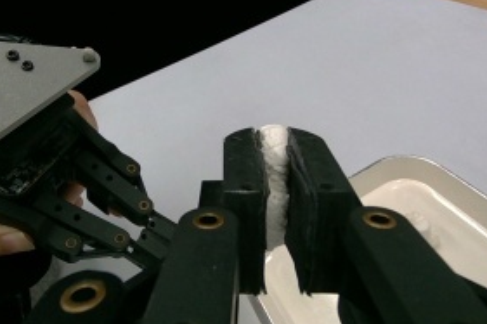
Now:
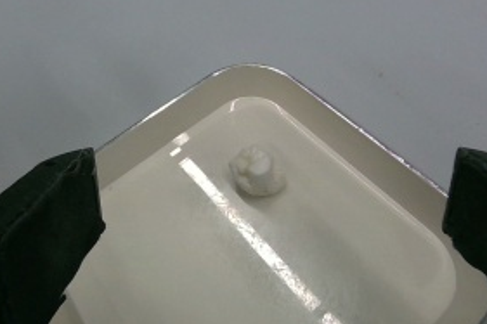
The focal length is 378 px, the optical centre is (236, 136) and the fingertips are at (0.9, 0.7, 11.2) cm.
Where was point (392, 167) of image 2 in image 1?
out of view
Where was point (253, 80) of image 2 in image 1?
[410, 167]
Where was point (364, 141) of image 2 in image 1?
out of view
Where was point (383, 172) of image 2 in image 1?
out of view
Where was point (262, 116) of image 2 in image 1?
[417, 194]
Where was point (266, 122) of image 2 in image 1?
[420, 197]
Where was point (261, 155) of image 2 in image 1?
[422, 218]
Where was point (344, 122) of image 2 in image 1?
[486, 201]
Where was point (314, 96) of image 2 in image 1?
[461, 181]
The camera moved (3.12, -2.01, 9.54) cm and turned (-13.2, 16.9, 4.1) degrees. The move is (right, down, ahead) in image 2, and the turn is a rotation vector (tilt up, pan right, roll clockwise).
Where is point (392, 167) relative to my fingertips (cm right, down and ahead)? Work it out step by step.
Match in image 1: out of view, so can't triangulate
Depth ≈ 15.7 cm
Right of the camera = (x - centre x) · depth / focal length = (392 - 236) · 15.7 / 378 = 6.5 cm
Down from the camera = (y - centre y) · depth / focal length = (167 - 136) · 15.7 / 378 = 1.3 cm
Offset = (right, down, depth) - fingertips = (6.5, 1.3, 15.7) - (0.9, 0.7, 11.2) = (5.6, 0.6, 4.5) cm
Between the fingers? no
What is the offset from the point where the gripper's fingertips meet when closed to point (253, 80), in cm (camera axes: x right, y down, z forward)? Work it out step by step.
Match in image 1: (410, 167)
Lens distortion: small
Without the rotation = (410, 167) rotated by (13.2, -16.9, -4.1) degrees = (287, 72)
Disparity in x = 287 - 253 = 34 px
Pixels from centre = 287 - 236 = 51 px
Depth = (focal length · move right - pixels from centre · move ahead) / disparity = (378 · 3.12 - 51 · 9.54) / 34 = (1179.36 - 486.54) / 34 = 692.82 / 34 = 20.4 cm
Right of the camera = (x - centre x) · depth / focal length = (253 - 236) · 20.4 / 378 = 0.9 cm
Down from the camera = (y - centre y) · depth / focal length = (80 - 136) · 20.4 / 378 = -3.0 cm
Offset = (right, down, depth) - fingertips = (0.9, -3.0, 20.4) - (0.9, 0.7, 11.2) = (0.0, -3.7, 9.2) cm
Between the fingers? no
